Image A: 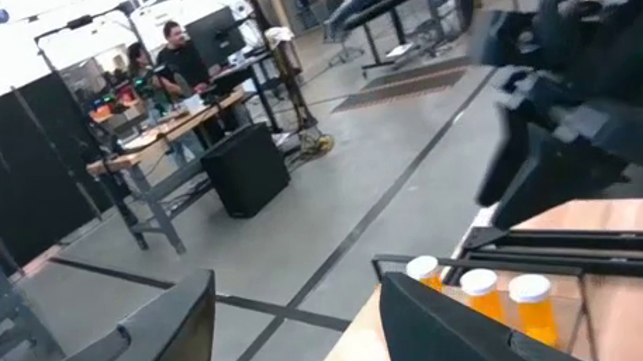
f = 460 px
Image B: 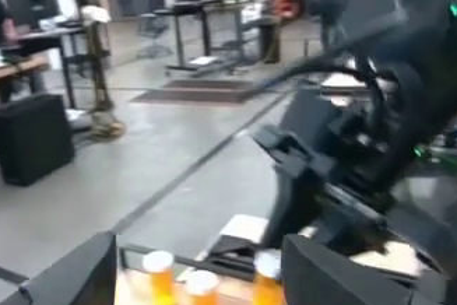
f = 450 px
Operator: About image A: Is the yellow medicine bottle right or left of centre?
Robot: right
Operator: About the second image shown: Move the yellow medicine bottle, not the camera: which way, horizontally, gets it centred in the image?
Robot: right
